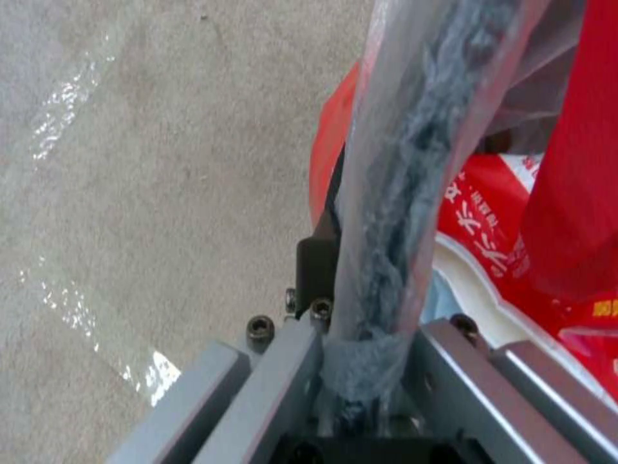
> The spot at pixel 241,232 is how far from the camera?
About 0.430 m
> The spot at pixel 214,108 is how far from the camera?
About 0.449 m
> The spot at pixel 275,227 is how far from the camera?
About 0.434 m
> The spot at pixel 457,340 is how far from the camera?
About 0.087 m
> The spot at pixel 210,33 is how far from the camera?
About 0.460 m
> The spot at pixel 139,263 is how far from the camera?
About 0.414 m
